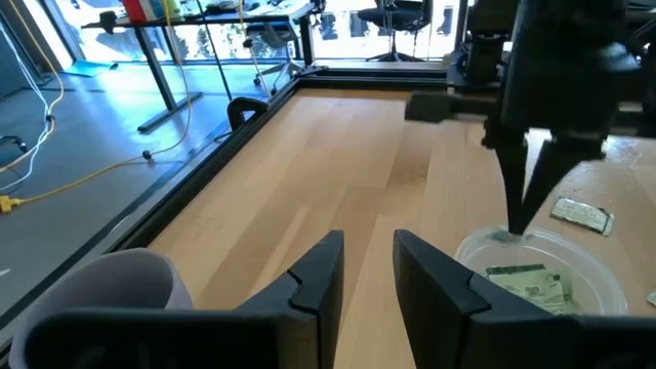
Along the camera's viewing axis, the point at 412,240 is 0.10 meters out.
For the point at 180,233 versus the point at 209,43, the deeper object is the point at 209,43.
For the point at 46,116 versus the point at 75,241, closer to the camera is the point at 75,241.
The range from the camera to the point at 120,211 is 1.92 meters.
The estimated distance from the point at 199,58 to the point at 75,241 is 2.54 meters.
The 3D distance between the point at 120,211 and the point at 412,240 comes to 2.22 meters.
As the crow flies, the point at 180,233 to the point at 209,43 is 3.64 meters.
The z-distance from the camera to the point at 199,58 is 3.63 meters.
